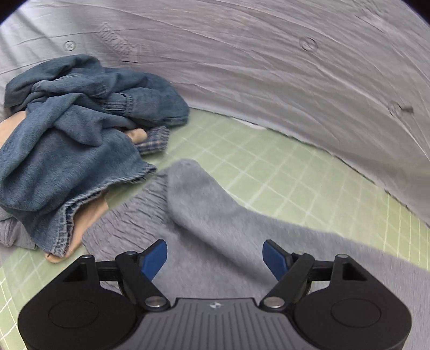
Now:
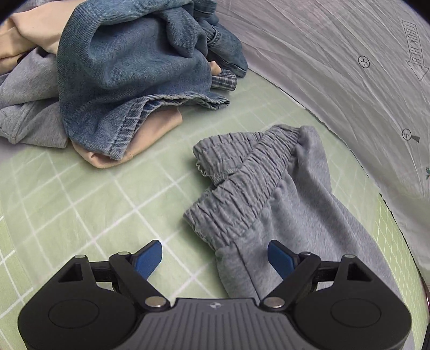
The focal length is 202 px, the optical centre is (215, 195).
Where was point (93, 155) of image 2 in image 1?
[48, 255]
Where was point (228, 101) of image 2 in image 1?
[153, 169]
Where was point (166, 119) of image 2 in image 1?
[95, 209]
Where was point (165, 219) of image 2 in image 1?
hidden
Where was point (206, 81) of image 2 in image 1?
[132, 153]
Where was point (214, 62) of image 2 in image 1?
[136, 131]
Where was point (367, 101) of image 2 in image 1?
[331, 90]
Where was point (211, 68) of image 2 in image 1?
[133, 139]
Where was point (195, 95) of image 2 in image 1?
[108, 183]
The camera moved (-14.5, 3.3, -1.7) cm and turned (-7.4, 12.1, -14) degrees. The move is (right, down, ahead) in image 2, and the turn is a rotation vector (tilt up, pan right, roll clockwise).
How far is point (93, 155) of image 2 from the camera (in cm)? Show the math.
In image 1: (48, 255)
Lens distortion: too large to triangulate
Estimated depth ≈ 15.5 cm
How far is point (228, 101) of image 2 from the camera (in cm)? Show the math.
In image 1: (153, 169)
Lens distortion: too large to triangulate
Estimated depth ≈ 26.3 cm
